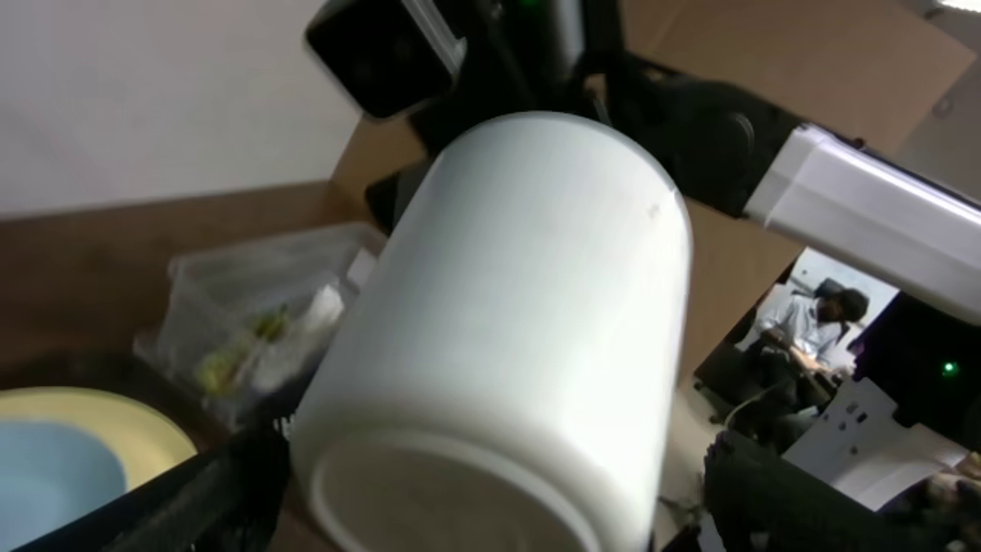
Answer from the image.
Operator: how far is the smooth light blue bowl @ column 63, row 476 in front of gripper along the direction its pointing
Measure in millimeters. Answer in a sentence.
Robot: The remaining forward travel before the fingers are even with the smooth light blue bowl @ column 63, row 476 is 167 millimeters.
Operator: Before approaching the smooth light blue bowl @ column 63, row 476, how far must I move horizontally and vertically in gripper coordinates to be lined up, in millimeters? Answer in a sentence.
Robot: The sideways and vertical offset from the gripper's axis to the smooth light blue bowl @ column 63, row 476 is 289 millimeters left and 194 millimeters down.
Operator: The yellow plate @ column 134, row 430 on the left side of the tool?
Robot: yes
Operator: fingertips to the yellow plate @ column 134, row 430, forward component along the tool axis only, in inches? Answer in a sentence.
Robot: The forward distance from the fingertips along the gripper's pointing direction to the yellow plate @ column 134, row 430 is 8.8 inches.
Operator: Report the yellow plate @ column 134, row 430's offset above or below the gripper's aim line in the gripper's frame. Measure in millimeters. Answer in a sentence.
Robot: In the end effector's frame, the vertical correction needed to align with the yellow plate @ column 134, row 430 is 208 millimeters down.
